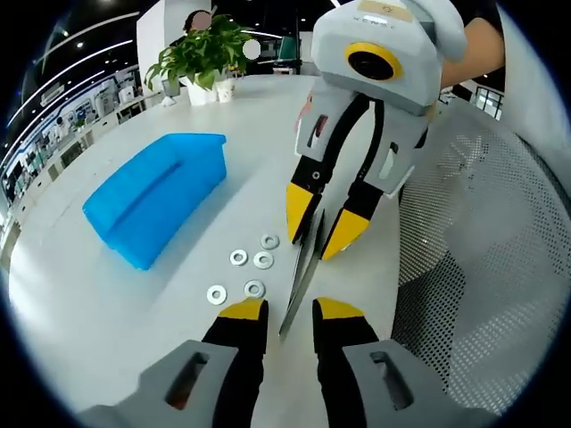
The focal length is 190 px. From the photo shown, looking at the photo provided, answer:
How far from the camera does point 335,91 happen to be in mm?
105

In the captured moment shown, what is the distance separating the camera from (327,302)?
98 millimetres

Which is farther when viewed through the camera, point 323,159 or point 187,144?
point 187,144

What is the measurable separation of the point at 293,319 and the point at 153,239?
13.4 cm

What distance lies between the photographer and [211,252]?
0.150m

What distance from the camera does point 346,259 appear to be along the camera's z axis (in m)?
0.147

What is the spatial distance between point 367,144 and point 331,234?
0.251 m

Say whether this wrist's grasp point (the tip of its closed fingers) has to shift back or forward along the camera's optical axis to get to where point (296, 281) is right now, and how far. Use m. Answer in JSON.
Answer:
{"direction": "forward", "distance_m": 0.019}

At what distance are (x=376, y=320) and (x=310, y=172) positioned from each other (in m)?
0.118

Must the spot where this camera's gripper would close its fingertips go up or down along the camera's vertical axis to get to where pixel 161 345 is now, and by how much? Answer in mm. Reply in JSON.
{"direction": "down", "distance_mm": 37}

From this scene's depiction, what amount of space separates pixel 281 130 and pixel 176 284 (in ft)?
1.005

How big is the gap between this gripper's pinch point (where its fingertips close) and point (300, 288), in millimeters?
17

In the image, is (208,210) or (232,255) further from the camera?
(208,210)

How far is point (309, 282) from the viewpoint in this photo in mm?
134

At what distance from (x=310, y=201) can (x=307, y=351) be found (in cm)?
10.4

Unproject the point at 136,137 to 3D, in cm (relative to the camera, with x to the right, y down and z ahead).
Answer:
(-44.5, -22.7, 37.9)

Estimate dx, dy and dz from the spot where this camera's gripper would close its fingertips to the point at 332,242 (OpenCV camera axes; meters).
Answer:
(0.028, -0.039, 0.016)

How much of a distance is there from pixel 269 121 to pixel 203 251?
12.49 inches

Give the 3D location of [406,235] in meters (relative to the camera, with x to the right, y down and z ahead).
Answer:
(0.127, 0.022, 0.174)

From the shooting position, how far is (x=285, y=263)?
0.146m

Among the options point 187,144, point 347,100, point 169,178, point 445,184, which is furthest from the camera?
point 187,144

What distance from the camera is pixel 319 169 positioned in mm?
125

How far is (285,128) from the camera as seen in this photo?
334 mm

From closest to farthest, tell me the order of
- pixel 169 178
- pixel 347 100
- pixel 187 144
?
1. pixel 347 100
2. pixel 169 178
3. pixel 187 144

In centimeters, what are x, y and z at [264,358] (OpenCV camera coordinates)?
(-1.5, 9.2, 9.5)

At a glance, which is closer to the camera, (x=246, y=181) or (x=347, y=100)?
(x=347, y=100)

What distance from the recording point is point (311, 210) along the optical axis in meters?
0.141
